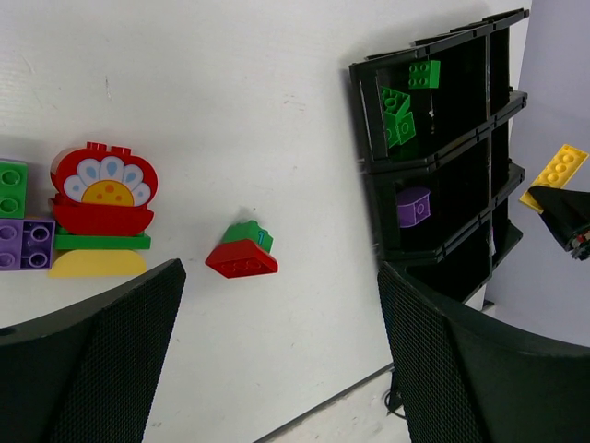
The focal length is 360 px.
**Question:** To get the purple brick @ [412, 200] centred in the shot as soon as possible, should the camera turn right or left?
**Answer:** right

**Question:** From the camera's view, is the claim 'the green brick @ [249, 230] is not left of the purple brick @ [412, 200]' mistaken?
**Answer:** yes

